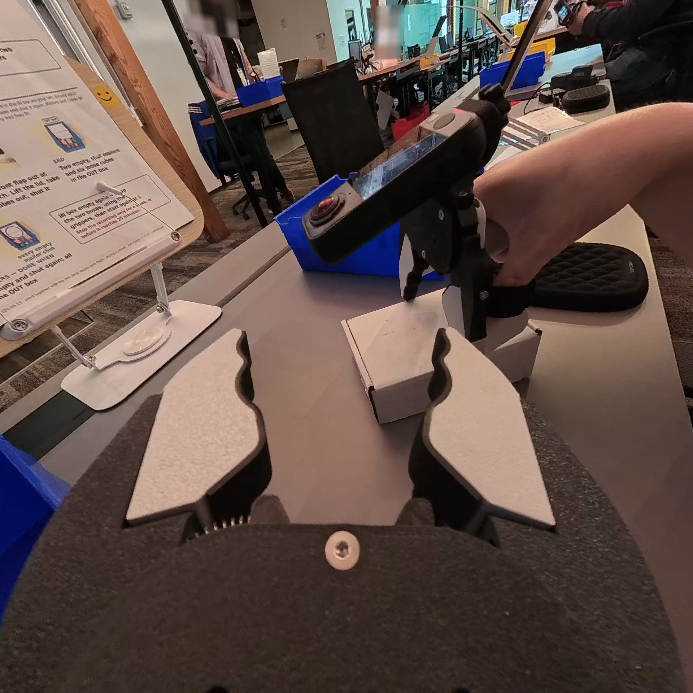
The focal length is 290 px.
- point x=440, y=229 distance to camera (mm): 187
- direct distance point x=338, y=297–point x=597, y=260 (mm): 333
- range to point x=338, y=297 (mm): 455
- point x=160, y=497–point x=329, y=164 distance (mm): 1554
- point x=283, y=391 depth estimate (mm): 336
- camera range to point x=597, y=260 (mm): 350
- point x=329, y=164 depth (mm): 1345
